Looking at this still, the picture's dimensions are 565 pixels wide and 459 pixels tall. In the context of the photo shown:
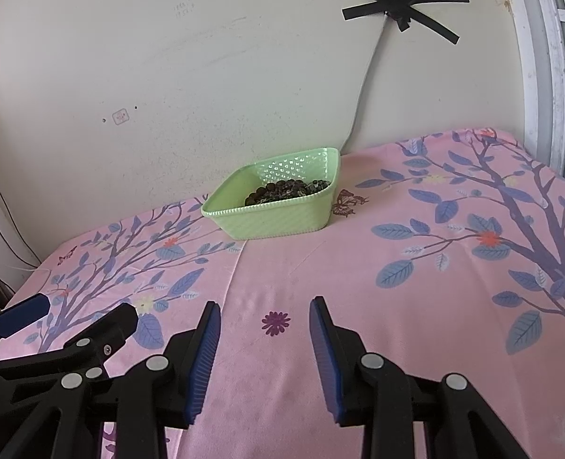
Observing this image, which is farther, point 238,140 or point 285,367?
point 238,140

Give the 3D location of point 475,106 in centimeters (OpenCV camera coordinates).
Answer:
(34.4, -21.8, 39.5)

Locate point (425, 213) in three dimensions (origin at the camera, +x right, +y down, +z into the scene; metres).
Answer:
(0.165, -0.019, 0.304)

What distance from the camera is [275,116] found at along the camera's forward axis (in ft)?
1.46

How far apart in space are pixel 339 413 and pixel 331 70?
44.6 centimetres

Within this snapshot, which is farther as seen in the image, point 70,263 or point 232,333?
point 70,263

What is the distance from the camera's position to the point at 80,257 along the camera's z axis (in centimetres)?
50.7

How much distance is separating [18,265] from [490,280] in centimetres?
102.5

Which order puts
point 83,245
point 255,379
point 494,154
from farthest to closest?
1. point 83,245
2. point 494,154
3. point 255,379

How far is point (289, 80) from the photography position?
408 mm

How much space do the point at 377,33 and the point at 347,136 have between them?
0.18 m

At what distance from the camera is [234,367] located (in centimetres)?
21.3

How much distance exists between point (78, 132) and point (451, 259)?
64.4 cm

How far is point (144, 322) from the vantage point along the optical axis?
0.29 meters

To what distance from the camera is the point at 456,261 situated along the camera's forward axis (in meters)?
0.23

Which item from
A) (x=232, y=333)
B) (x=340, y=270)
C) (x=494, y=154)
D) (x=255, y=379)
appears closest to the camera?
(x=255, y=379)

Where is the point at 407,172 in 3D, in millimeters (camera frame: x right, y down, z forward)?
(187, -85, 399)

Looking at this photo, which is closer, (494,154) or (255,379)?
(255,379)

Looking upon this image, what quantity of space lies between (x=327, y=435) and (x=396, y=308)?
0.11m

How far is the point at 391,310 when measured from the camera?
215 millimetres

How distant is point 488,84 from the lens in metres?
0.37

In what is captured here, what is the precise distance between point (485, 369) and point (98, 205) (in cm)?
70.1

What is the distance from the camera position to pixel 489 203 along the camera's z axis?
0.28 meters
